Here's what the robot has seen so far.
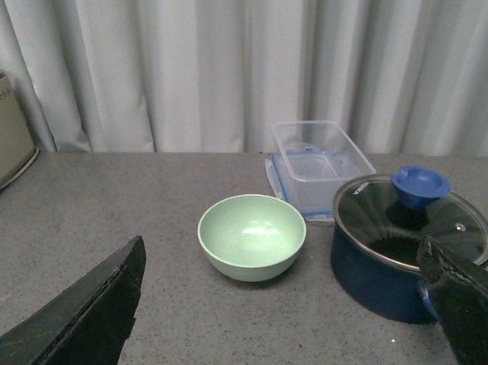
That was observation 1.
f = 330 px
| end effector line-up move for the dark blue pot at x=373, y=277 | right by 119 millimeters and down by 195 millimeters |
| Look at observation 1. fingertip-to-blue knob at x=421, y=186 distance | 278 millimeters |
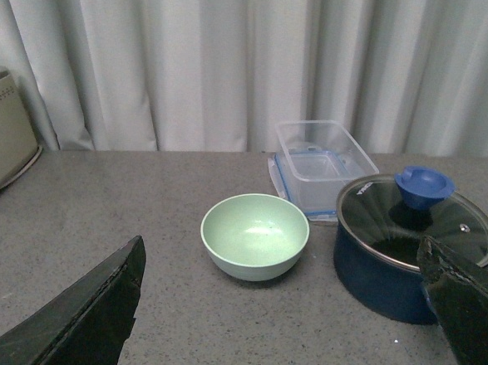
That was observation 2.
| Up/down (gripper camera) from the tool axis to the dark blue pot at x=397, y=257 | down |
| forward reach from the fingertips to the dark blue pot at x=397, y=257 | 154 millimeters |
